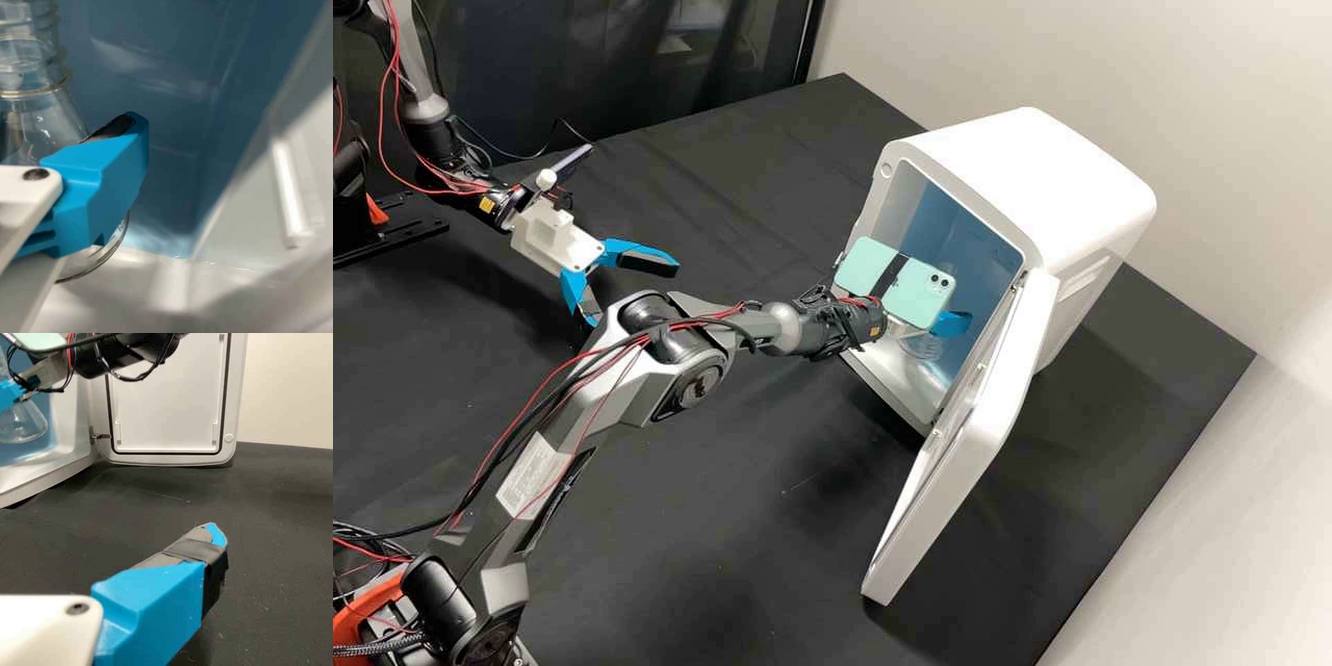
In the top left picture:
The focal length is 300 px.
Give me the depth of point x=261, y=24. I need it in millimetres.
approximately 207 millimetres

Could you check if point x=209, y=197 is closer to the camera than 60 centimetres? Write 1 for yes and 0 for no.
1

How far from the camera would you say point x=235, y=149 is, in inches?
approximately 7.9 inches

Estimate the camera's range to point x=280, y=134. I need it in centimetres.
approximately 13.0 centimetres

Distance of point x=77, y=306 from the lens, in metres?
approximately 0.214 metres

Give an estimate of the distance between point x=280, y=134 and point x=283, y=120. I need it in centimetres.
approximately 0.6 centimetres

